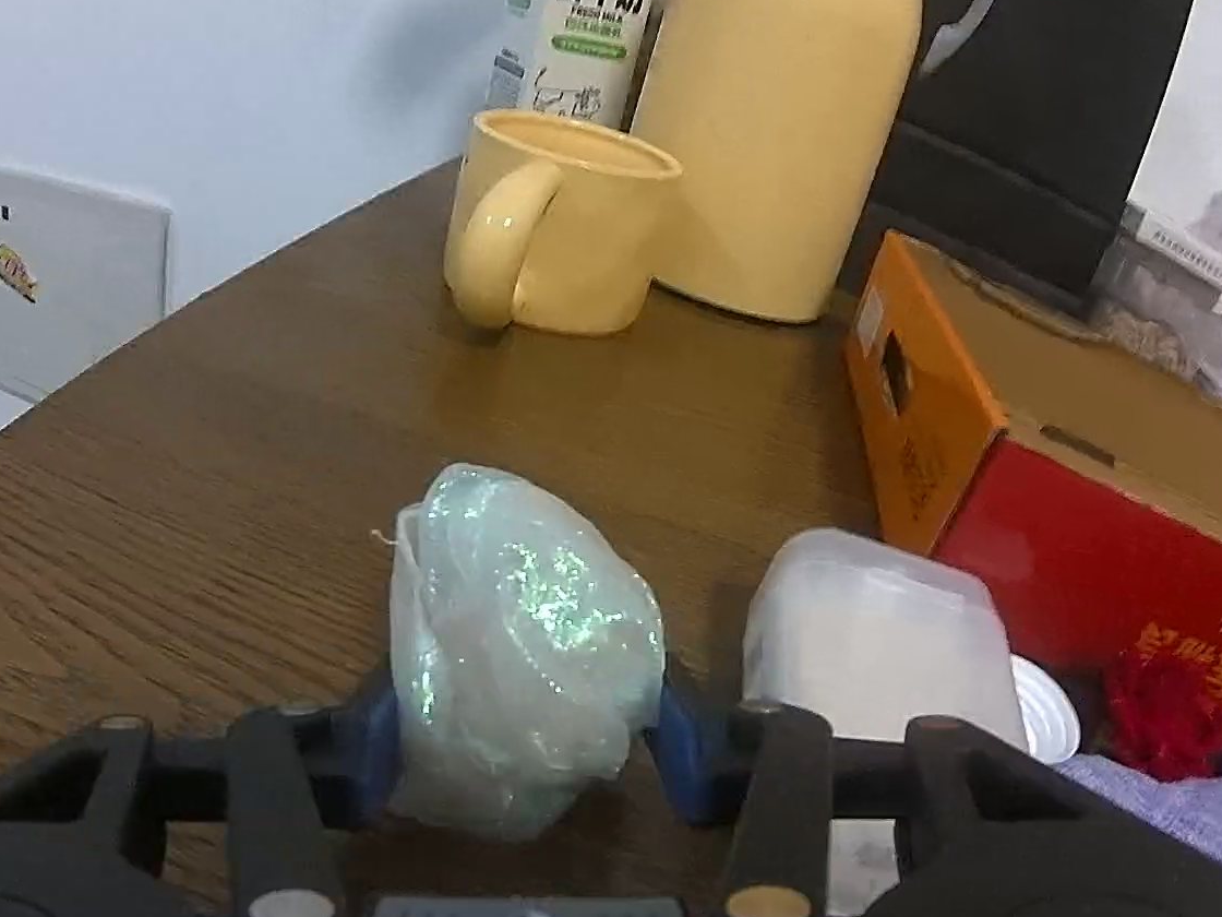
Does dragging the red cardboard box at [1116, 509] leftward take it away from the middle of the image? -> no
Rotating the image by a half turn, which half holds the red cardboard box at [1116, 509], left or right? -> left
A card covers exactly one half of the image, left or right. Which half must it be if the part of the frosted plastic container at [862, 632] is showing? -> left
